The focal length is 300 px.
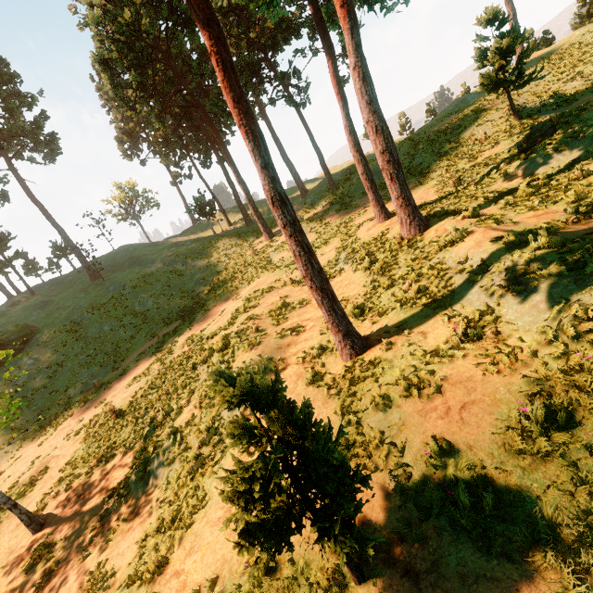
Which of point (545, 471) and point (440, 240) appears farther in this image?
point (440, 240)

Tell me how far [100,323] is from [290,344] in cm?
2641

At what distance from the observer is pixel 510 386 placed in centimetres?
507

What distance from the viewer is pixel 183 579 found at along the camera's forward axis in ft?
18.1

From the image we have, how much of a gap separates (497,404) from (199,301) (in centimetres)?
2459

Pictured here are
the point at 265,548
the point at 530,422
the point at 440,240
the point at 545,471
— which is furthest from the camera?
the point at 440,240

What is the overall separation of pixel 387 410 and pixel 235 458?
361cm

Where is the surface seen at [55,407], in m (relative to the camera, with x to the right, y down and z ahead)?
(-19.03, 8.73, 23.38)

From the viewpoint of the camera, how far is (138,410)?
14.6 meters

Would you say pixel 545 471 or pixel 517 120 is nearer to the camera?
pixel 545 471

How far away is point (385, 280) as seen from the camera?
37.0 feet

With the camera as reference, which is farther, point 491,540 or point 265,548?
point 491,540

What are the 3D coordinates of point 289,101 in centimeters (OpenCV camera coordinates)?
(-65, -1835, 2789)

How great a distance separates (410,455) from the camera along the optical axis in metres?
5.11

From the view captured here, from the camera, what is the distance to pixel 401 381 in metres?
6.06

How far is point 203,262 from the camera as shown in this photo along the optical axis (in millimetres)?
32969

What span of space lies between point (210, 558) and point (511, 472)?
17.7 ft

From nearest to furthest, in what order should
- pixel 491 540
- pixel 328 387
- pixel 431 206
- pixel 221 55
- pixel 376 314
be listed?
pixel 491 540 → pixel 221 55 → pixel 328 387 → pixel 376 314 → pixel 431 206

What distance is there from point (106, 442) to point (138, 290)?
21300 mm

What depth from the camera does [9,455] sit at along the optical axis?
20.8m

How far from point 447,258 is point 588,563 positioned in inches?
287

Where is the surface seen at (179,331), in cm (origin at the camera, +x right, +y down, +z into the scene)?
(-900, 267, 2277)

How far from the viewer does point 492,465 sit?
14.2 ft
